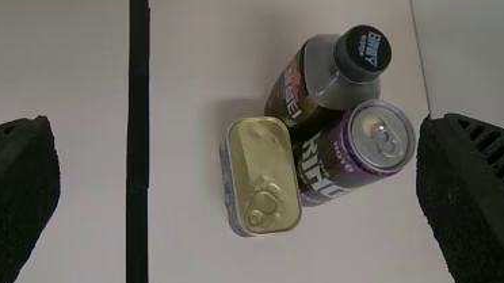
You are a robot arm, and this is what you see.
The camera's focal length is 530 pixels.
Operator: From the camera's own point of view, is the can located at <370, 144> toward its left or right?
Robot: right
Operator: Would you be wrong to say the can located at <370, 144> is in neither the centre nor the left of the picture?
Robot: no
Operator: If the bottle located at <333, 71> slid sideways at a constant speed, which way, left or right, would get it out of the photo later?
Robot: left
